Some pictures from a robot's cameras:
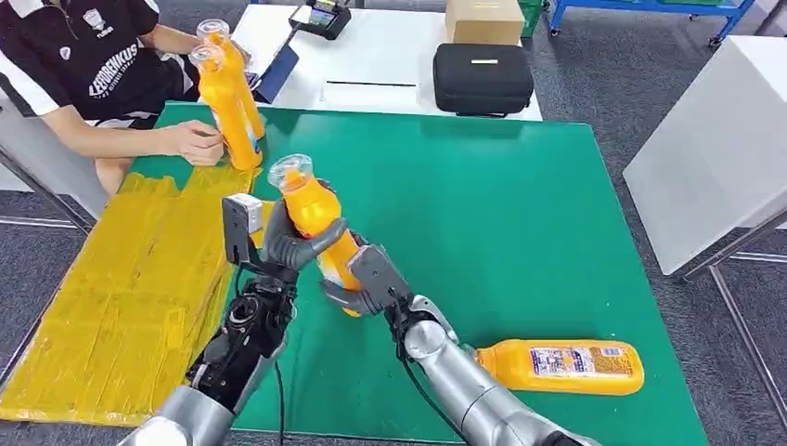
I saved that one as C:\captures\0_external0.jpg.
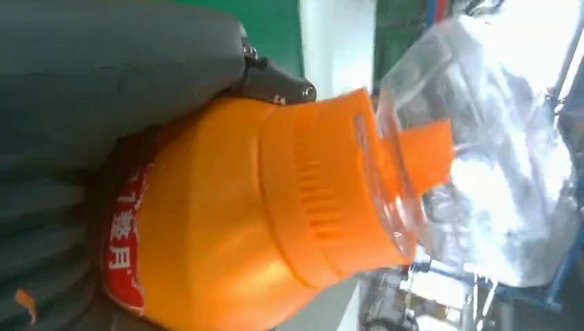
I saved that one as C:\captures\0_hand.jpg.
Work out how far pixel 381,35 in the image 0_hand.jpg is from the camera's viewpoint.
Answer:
Approximately 195 cm.
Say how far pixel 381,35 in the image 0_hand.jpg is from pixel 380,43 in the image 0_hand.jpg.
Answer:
Approximately 5 cm.
